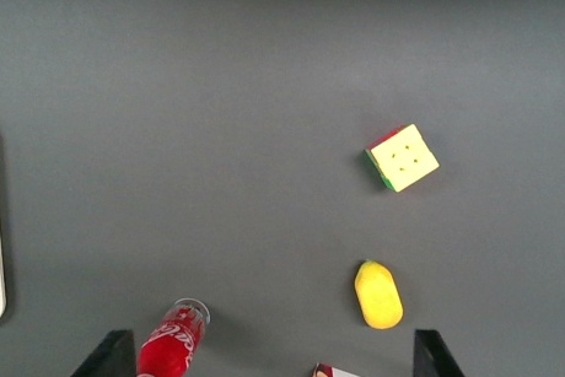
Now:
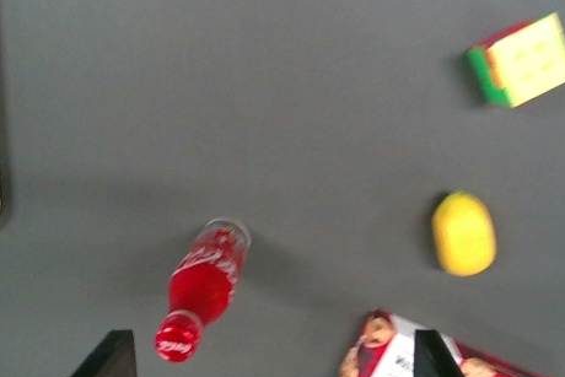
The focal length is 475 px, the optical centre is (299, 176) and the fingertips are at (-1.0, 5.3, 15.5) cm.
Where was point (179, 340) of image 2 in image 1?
out of view
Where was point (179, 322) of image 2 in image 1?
out of view
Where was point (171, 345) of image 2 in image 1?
out of view
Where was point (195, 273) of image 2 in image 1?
[158, 344]
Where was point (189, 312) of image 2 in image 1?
[151, 375]
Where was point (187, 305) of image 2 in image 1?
[149, 370]
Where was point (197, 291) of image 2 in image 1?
[158, 359]
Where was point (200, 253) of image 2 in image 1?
[163, 328]
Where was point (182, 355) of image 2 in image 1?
out of view
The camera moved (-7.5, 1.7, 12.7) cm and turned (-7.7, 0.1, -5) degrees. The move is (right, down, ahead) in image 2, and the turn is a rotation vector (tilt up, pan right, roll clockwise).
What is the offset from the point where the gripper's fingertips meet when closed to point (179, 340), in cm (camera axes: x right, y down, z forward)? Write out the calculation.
Same point in image 1: out of view, so can't triangulate
Depth ≈ 32.0 cm
Right of the camera ≈ -8.1 cm
Down from the camera ≈ 11.2 cm
From the fingertips = (right, down, depth) - fingertips = (-8.1, 11.2, 32.0) - (-1.0, 5.3, 15.5) = (-7.1, 5.9, 16.5) cm
Between the fingers? no
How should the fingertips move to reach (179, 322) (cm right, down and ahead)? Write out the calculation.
Same point in image 1: out of view, so can't triangulate
Depth ≈ 32.5 cm
Right of the camera = (x - centre x) × depth / focal length = (179 - 299) × 32.5 / 475 = -8.2 cm
Down from the camera = (y - centre y) × depth / focal length = (322 - 176) × 32.5 / 475 = 10.0 cm
From the fingertips = (right, down, depth) - fingertips = (-8.2, 10.0, 32.5) - (-1.0, 5.3, 15.5) = (-7.2, 4.7, 17.0) cm
Between the fingers? no
